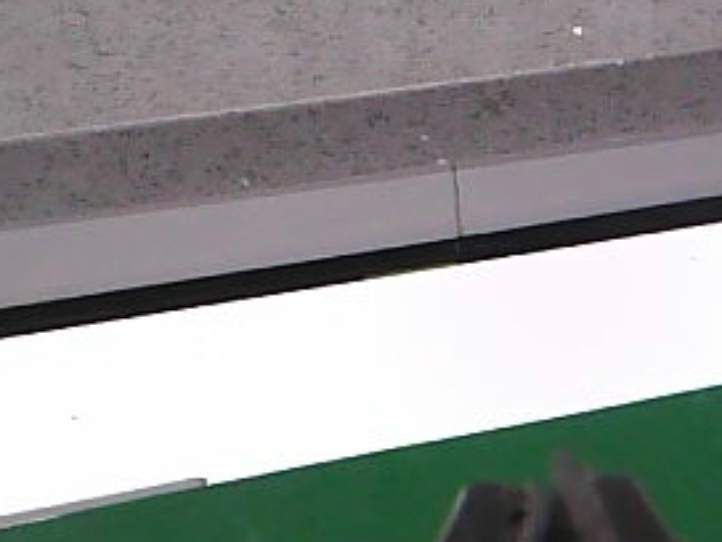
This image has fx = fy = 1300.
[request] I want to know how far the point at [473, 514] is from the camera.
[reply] About 0.109 m.
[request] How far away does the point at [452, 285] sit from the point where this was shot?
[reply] Roughly 0.595 m from the viewpoint.
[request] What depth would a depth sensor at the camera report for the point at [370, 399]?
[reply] Around 0.540 m.
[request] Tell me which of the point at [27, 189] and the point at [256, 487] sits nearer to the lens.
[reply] The point at [256, 487] is closest.
